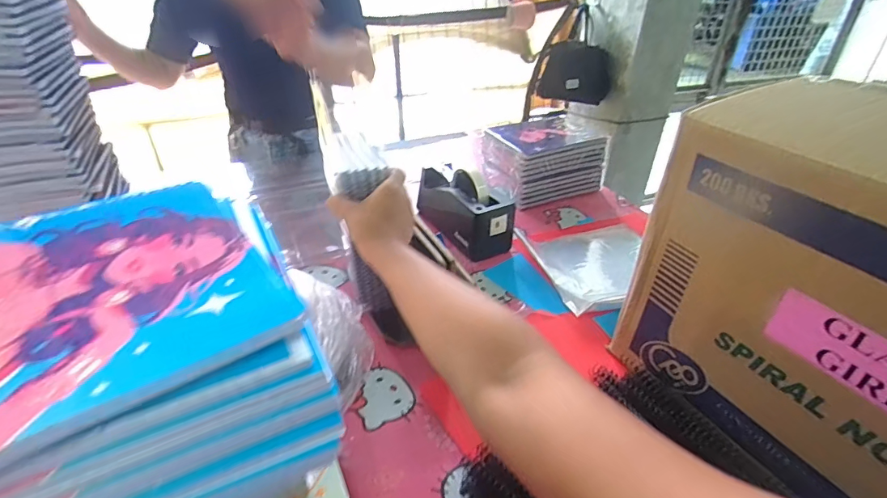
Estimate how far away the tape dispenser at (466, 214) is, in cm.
77.1
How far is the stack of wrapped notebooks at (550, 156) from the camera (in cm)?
91.9
